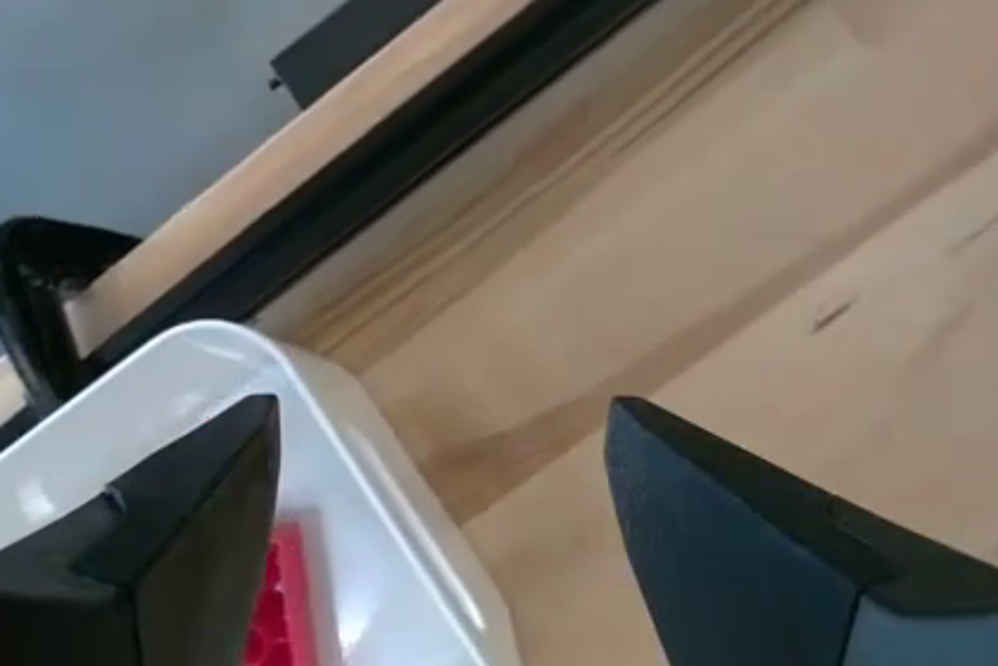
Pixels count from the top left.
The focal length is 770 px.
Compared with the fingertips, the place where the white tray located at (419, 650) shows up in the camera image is lower.
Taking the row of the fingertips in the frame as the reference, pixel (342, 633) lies below it.
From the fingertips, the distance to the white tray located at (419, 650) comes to 0.16 m.
